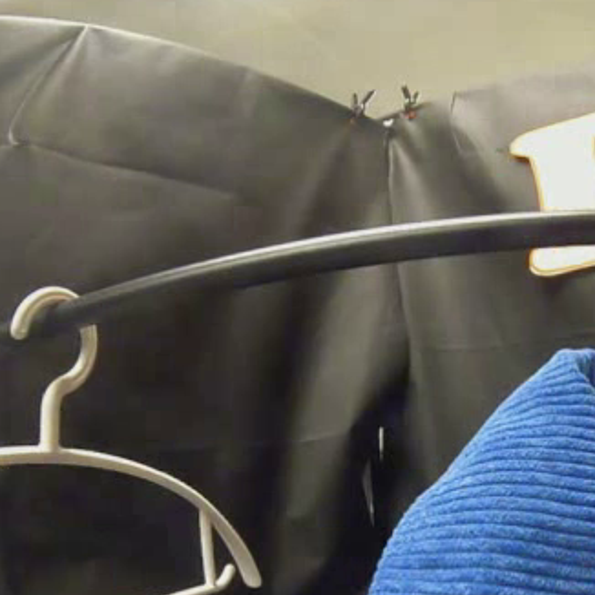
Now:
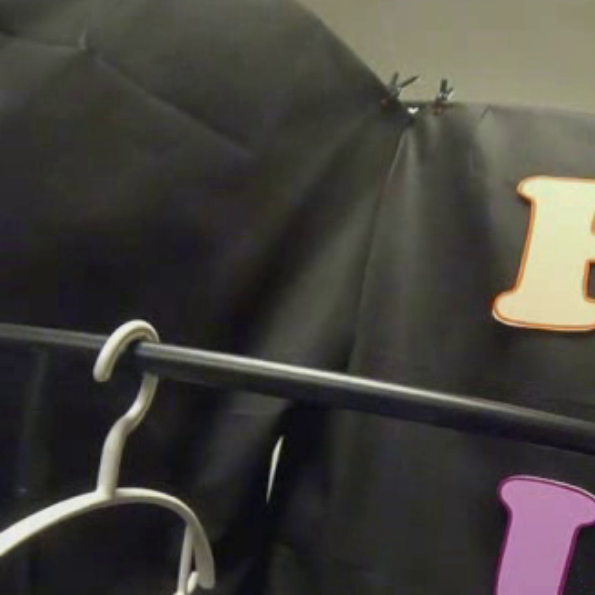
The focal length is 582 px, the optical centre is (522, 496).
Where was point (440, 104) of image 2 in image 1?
[411, 109]
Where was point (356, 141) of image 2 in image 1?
[341, 160]
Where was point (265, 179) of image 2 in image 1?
[258, 213]
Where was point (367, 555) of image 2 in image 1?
hidden
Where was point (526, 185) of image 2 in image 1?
[516, 144]
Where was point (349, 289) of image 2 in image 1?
[387, 291]
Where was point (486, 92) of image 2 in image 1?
[450, 85]
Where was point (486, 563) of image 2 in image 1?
out of view
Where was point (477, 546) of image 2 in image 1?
hidden
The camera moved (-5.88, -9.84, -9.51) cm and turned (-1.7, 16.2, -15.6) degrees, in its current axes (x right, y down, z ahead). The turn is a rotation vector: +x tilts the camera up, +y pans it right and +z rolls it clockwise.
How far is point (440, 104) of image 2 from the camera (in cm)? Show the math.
Match in image 1: (411, 109)
Lens distortion: too large to triangulate
Depth ~ 101.1 cm
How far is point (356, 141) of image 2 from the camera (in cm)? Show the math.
Match in image 1: (341, 160)
Lens distortion: too large to triangulate
Depth ~ 87.9 cm
